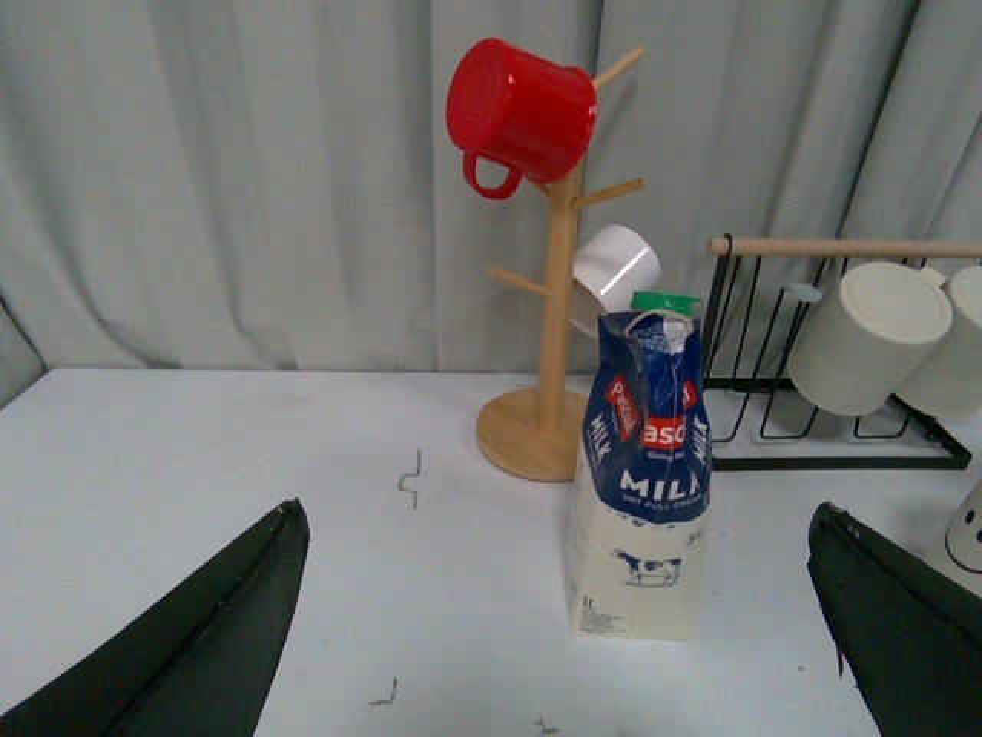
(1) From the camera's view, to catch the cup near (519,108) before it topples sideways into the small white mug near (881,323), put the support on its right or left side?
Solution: right
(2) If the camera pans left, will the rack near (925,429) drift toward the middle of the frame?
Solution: no
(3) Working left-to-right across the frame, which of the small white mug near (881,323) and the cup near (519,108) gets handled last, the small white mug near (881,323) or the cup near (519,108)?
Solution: the small white mug
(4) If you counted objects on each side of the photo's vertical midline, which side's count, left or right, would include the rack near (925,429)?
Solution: right
